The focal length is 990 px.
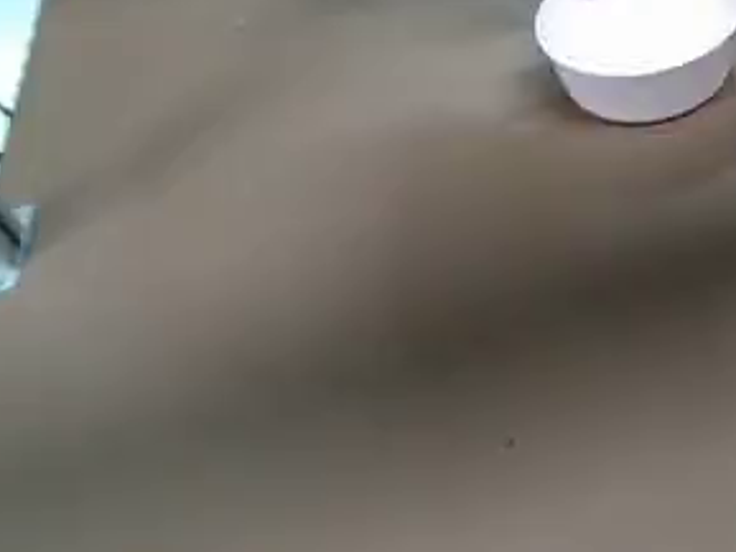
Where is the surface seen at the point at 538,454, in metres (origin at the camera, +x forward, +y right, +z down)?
(0.430, 0.075, 0.079)

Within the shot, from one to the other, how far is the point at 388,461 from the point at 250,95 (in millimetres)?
323

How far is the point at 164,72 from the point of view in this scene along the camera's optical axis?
74.2 cm

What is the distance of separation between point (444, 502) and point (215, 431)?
0.13 meters

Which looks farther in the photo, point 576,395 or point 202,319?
point 202,319

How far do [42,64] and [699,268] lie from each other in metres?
0.55

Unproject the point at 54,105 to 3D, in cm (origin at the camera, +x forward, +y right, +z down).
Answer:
(75.8, -22.2, -12.3)

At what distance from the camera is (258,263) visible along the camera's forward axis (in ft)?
1.88

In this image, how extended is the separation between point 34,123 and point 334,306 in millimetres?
333

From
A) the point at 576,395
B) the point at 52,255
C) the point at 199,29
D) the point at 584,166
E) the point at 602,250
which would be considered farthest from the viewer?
the point at 199,29

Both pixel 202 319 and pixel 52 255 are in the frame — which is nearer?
pixel 202 319

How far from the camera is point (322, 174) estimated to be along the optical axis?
60.7 cm

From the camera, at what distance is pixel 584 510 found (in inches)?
15.94

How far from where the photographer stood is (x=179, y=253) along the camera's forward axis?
0.60 m

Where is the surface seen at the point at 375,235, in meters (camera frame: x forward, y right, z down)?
(0.556, 0.006, -0.023)

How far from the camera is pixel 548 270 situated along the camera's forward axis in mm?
497

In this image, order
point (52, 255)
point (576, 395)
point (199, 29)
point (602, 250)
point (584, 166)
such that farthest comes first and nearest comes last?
point (199, 29) > point (52, 255) > point (584, 166) > point (602, 250) > point (576, 395)

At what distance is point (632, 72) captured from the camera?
51.2 centimetres

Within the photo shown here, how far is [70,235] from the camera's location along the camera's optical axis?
0.65 m

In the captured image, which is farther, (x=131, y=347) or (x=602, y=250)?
(x=131, y=347)

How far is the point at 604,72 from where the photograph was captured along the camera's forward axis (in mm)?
518

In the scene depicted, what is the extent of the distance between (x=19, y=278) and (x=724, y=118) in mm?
425

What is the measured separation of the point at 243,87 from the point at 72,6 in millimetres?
241
